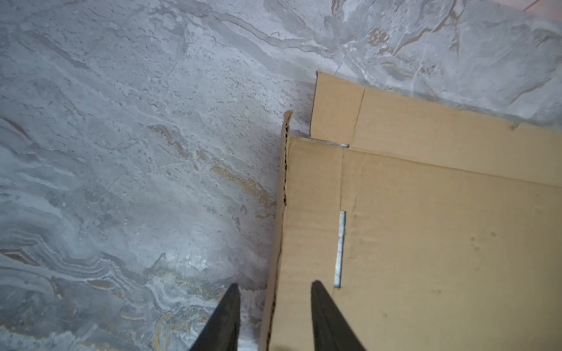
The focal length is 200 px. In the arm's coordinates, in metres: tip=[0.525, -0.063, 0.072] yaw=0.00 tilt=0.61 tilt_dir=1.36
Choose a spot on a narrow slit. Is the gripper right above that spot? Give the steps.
Narrow slit: at (339, 249)
Going straight down, the gripper lands at: (261, 262)
Gap right in the image ≈ 0.064 m
Gap up in the image ≈ 0.007 m
Image right, in the arm's axes = (cos(yaw), sin(yaw)) = (cos(0.00), sin(0.00)) = (1.000, 0.000)
Image up, in the arm's axes = (-sin(yaw), cos(yaw)) = (0.000, 1.000)
Move = gap right × image right + gap up × image up = 0.064 × (1.000, 0.000) + 0.007 × (0.000, 1.000) = (0.064, 0.007) m
New position = tip + move = (0.525, -0.063) + (0.064, 0.007) = (0.589, -0.056) m
Distance to move = √(0.064² + 0.007²) = 0.064 m
Lined up (within 0.02 m)? 0.064 ≥ 0.02, so no
